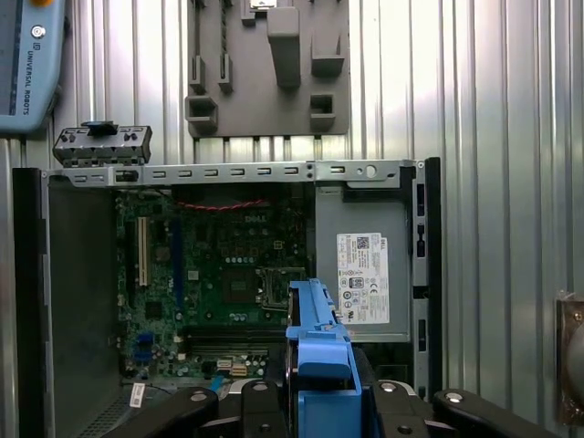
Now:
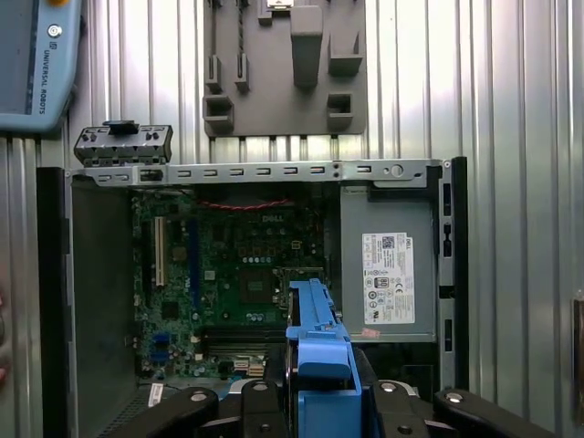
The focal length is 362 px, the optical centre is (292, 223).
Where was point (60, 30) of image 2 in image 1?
[44, 31]
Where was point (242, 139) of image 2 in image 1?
[226, 139]
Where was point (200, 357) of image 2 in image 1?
[183, 356]
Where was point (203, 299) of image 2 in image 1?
[187, 299]
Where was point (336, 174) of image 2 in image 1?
[309, 175]
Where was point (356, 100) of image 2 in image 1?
[338, 101]
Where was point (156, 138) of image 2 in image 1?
[134, 138]
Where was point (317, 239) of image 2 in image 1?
[299, 239]
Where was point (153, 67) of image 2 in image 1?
[138, 67]
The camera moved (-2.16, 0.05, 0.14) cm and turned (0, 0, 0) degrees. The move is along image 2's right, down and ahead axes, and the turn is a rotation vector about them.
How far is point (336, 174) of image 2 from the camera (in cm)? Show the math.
Match in image 1: (309, 175)
Lens distortion: small
Corrected for the turn = (309, 175) rotated by (0, 0, 0) degrees = (309, 175)
Disparity in x = 309 - 336 = -27 px
Pixels from centre = 309 - 292 = 17 px
Depth = (focal length · move right - pixels from centre · move ahead) / disparity = (362 · (-2.16) - 17 · 0.14) / (-27) = (-781.92 - 2.38) / (-27) = -784.3 / (-27) = 29.0 cm
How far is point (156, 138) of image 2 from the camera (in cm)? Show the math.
Match in image 1: (134, 138)
Lens distortion: small
Corrected for the turn = (134, 138) rotated by (0, 0, 0) degrees = (134, 138)
Disparity in x = 134 - 156 = -22 px
Pixels from centre = 134 - 292 = -158 px
Depth = (focal length · move right - pixels from centre · move ahead) / disparity = (362 · (-2.16) - (-158) · 0.14) / (-22) = (-781.92 - (-22.12)) / (-22) = -759.8 / (-22) = 34.5 cm
